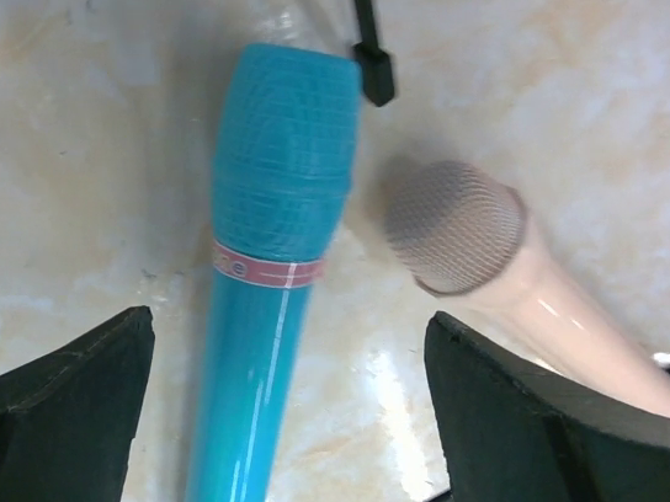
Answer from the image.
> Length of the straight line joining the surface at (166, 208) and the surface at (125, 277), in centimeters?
2.9 cm
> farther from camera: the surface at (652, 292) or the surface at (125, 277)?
the surface at (652, 292)
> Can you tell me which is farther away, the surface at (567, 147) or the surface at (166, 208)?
the surface at (567, 147)
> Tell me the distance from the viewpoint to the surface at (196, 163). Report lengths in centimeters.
18.2 cm
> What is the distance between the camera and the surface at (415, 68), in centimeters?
20.4 cm
